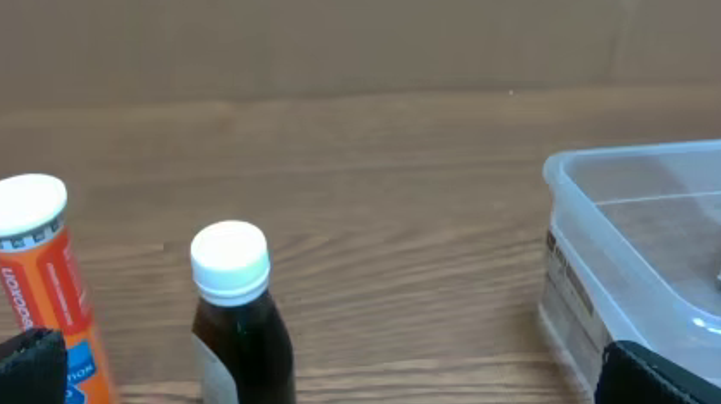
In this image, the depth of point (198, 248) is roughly 0.21 meters.
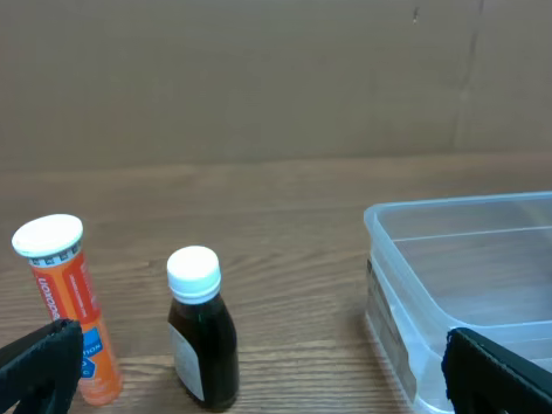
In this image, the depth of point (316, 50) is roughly 0.55 meters.
